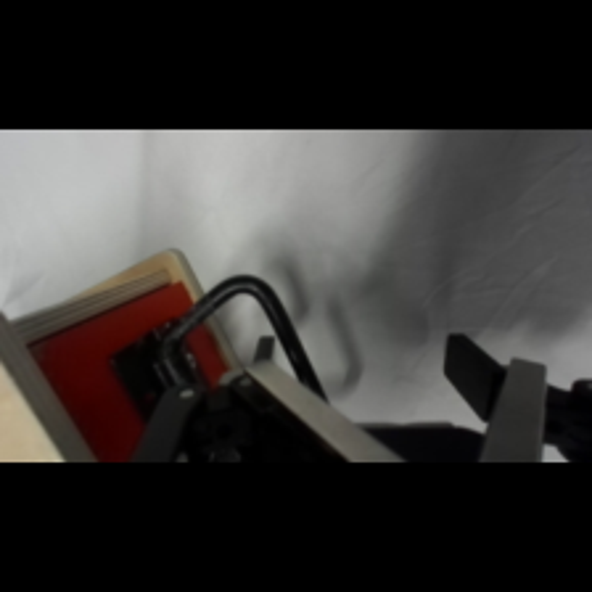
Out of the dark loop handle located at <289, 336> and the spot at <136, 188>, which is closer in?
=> The dark loop handle located at <289, 336>
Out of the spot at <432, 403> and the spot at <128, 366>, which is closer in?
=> The spot at <128, 366>
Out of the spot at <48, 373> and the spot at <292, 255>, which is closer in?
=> The spot at <48, 373>
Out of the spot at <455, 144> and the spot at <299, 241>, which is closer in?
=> The spot at <455, 144>
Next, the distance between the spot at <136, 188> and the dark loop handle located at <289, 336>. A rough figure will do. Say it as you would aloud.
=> Thirteen centimetres
